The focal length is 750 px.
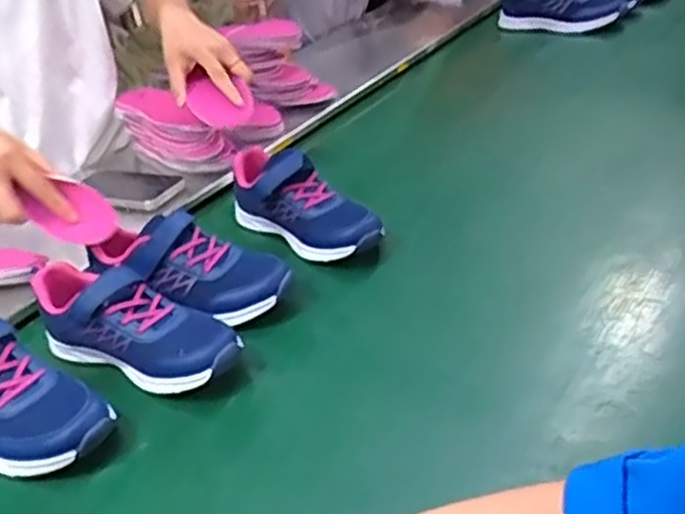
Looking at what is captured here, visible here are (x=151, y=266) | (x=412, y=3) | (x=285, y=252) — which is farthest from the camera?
(x=412, y=3)

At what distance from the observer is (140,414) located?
64.6 cm

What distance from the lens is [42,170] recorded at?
74.7 centimetres

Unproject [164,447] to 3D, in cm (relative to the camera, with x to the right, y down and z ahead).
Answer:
(-14.6, 15.7, 61.1)

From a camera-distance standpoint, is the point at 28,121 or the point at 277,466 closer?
the point at 277,466

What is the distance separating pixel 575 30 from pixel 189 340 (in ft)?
3.114

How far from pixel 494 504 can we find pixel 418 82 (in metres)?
0.919

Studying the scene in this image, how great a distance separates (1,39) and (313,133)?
45.7 centimetres

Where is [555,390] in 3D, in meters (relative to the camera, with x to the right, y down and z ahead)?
(0.171, 0.107, 0.598)

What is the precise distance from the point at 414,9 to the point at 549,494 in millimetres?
1436

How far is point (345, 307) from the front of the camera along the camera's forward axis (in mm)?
726

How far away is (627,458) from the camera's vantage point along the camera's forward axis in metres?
0.334

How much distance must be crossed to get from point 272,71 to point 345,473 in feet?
2.383

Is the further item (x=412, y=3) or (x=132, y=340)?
(x=412, y=3)

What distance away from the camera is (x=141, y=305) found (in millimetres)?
671

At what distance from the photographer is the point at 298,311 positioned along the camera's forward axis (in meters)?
0.733

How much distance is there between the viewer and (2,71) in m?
0.987

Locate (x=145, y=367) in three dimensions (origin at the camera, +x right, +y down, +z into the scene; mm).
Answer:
(-173, 97, 656)

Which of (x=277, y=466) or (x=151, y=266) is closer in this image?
(x=277, y=466)

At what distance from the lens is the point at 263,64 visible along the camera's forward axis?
3.887 feet

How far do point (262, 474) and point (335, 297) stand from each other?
20.6cm

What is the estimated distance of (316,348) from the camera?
67.3 cm

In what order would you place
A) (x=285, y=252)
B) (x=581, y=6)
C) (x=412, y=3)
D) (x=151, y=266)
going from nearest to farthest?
(x=151, y=266), (x=285, y=252), (x=581, y=6), (x=412, y=3)
